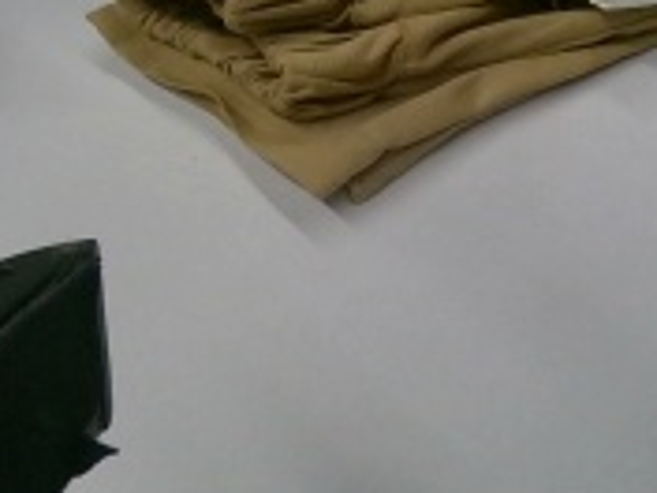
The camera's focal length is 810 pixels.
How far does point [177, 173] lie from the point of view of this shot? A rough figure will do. ~24 centimetres.
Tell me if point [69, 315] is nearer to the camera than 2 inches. No.
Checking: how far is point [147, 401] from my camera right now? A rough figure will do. ~19 centimetres.
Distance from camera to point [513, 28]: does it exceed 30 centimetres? No.
